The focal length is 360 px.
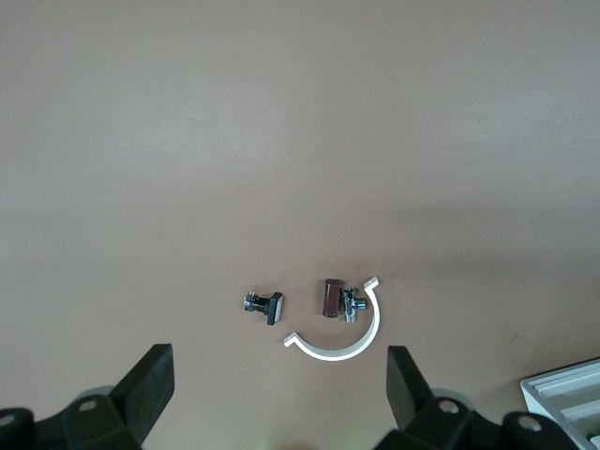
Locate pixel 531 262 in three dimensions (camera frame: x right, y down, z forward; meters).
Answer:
(0.386, 0.056, 0.610)

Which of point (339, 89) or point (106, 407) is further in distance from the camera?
point (339, 89)

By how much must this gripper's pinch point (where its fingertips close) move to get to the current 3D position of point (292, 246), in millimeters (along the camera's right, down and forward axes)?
(-7, -33, 463)

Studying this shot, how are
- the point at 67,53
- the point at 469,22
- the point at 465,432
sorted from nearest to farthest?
the point at 465,432, the point at 469,22, the point at 67,53

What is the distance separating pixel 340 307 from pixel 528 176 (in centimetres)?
37.7

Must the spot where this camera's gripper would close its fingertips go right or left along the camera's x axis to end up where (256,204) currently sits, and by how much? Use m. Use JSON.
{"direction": "left", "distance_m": 0.069}

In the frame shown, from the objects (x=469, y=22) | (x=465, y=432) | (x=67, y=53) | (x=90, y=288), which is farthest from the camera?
(x=90, y=288)

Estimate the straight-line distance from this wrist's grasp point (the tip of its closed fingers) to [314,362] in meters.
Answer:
0.530

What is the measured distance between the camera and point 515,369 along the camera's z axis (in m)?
0.644

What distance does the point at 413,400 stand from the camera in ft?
0.374

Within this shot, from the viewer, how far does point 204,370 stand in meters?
0.677

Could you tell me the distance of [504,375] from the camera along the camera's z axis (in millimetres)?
647

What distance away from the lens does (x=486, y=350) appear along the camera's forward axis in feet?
2.101

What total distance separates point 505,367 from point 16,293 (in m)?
0.905

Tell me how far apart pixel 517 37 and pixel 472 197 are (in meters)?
0.251

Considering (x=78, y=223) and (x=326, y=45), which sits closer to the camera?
(x=326, y=45)

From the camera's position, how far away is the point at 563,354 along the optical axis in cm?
63.5

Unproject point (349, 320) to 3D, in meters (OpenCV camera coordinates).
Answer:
(0.080, 0.157, 0.626)

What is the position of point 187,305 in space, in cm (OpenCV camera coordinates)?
(-20.8, 13.8, 65.6)

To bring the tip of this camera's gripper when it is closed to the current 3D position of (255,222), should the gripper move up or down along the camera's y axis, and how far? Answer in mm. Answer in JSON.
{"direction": "up", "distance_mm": 73}

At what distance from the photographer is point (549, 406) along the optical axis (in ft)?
1.870

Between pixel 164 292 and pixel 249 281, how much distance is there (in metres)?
0.158

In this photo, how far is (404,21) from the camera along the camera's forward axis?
55.6cm

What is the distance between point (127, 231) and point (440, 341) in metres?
0.586

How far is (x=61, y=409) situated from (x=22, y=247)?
325 millimetres

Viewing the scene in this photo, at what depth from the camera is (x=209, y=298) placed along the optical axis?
0.652 meters
